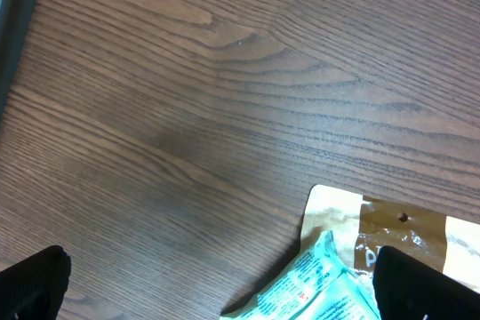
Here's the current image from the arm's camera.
1. Which is nearer to bumping into the bottom border of the picture: the beige packet at column 450, row 243 or the teal packet at column 316, row 292?
the teal packet
2. With sorted(objs, key=lambda o: o.x), would the beige packet at column 450, row 243 appear before or after a detection at the image's centre column?
after
3. Rotate the picture 90 degrees clockwise: which edge, bottom or top, is the beige packet at column 450, row 243 now closer to?
bottom
4. Viewing this photo on a small screen that starts at the top and scrolls down, which of the teal packet at column 316, row 292 or the beige packet at column 450, row 243 comes into view first?
the beige packet
